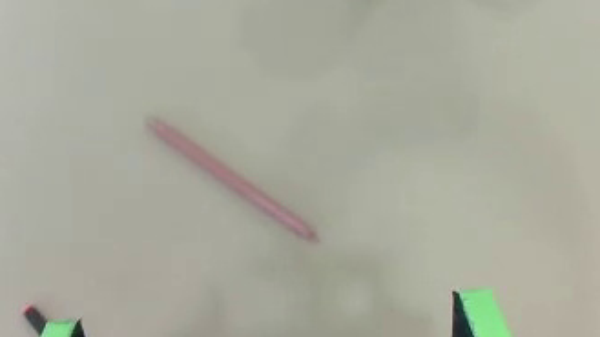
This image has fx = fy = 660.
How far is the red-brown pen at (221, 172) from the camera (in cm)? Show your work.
Physical span: about 14.5 cm
Endpoints: (147, 119), (317, 240)
Span in pixels = sqrt((317 - 147)^2 + (240 - 119)^2) = 209 px
Depth = focal length * physical span / span in pixels = 660 * 14.5 / 209 = 45.8 cm
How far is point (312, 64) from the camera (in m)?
0.459
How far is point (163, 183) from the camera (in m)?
0.453
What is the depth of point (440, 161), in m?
0.433
